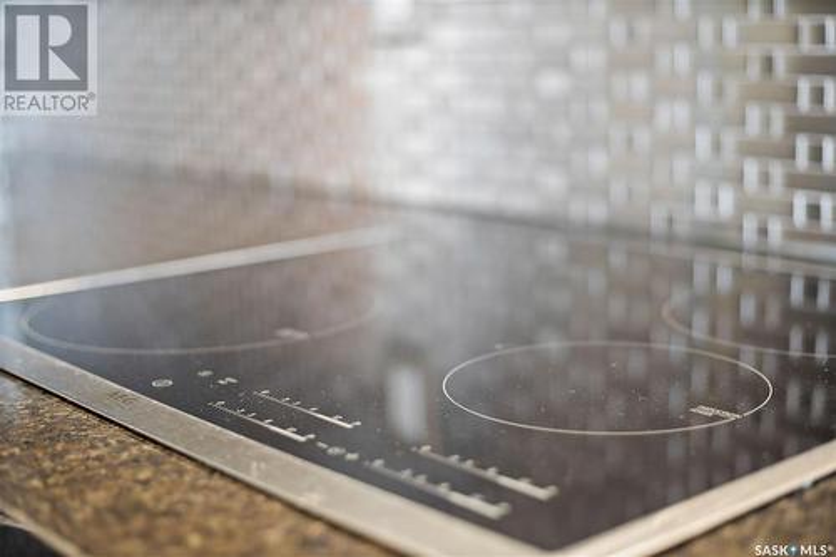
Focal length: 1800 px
Input: Is the camera more than 1700 millimeters away from the ceramic cooktop burner ring at pixel (x=191, y=350)? Yes or no?
Output: no
Input: Is the camera more than 600 millimeters away from the power level indicator marking at pixel (x=308, y=410)? Yes or no?
Output: yes
Input: Is the camera more than 800 millimeters away from pixel (x=795, y=32)? Yes or no?
Output: yes
Input: Is the camera more than 1200 millimeters away from pixel (x=275, y=407)? Yes or no?
Output: no
